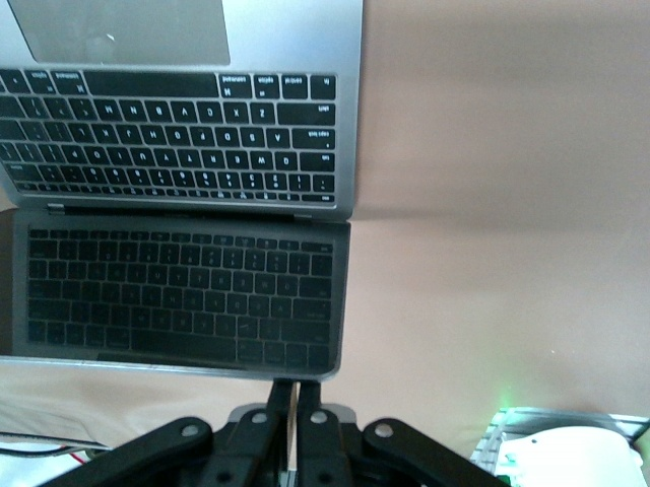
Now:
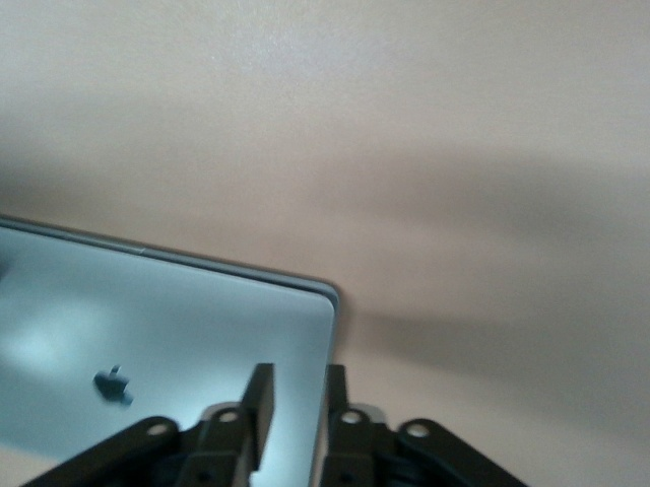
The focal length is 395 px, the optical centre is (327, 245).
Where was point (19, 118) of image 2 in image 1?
out of view
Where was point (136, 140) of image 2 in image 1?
out of view
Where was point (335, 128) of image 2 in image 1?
out of view
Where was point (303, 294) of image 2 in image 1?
out of view
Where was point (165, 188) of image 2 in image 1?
out of view
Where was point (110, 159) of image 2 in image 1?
out of view
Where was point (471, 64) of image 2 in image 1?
out of view
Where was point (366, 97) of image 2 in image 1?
out of view
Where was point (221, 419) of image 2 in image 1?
on the gripper
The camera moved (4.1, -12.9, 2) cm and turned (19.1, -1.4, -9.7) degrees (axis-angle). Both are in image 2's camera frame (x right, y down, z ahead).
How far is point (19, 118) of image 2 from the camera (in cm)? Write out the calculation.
Match in image 1: out of view, so can't triangulate
Depth ≈ 23.2 cm
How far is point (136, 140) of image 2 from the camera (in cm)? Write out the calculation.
Match in image 1: out of view, so can't triangulate
Depth ≈ 22.4 cm
